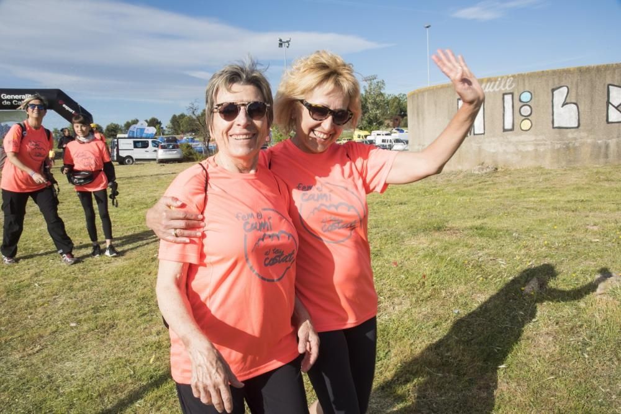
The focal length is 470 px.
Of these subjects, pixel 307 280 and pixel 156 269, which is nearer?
pixel 307 280

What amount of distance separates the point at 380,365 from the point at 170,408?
1.66 meters

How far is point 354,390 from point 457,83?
4.98 ft

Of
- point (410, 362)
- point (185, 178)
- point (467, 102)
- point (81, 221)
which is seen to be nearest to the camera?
point (185, 178)

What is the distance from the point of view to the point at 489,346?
12.8 feet

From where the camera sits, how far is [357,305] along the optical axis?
2.26 meters

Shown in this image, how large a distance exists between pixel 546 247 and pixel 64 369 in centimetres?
547

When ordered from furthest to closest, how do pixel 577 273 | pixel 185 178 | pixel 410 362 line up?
1. pixel 577 273
2. pixel 410 362
3. pixel 185 178

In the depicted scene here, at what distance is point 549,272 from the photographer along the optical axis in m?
5.04

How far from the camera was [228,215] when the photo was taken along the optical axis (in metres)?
1.75

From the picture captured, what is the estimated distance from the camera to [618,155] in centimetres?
1395

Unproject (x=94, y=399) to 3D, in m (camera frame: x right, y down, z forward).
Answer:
(-1.62, 1.44, 3.51)

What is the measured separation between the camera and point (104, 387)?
12.0ft

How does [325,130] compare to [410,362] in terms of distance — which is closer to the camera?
[325,130]

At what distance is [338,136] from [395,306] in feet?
9.47

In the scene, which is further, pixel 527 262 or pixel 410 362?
pixel 527 262

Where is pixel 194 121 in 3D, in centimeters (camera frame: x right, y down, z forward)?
(-952, -699, 3841)

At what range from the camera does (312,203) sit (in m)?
2.17

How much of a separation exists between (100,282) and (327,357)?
15.9 feet

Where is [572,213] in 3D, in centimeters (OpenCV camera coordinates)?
(445, 12, 795)

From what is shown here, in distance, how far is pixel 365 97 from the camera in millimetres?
57188

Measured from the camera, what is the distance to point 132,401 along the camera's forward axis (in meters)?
3.47

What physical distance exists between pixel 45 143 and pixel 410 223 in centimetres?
593
